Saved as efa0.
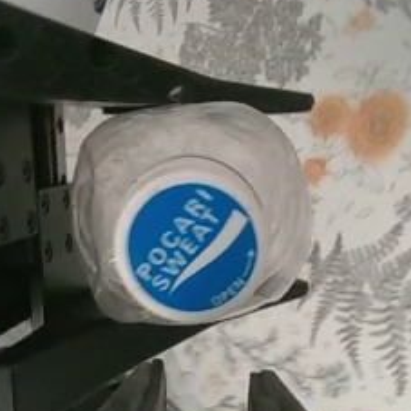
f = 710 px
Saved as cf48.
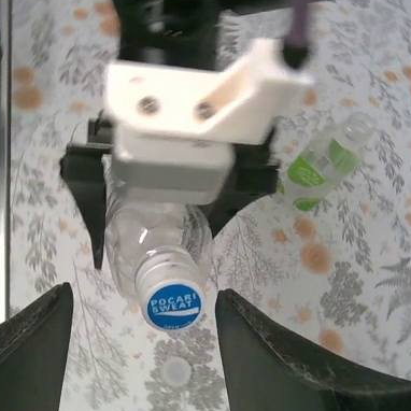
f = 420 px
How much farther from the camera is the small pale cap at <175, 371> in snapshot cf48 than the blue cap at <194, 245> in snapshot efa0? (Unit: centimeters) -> 32.7
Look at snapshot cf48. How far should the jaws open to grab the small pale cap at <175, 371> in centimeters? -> 3.2
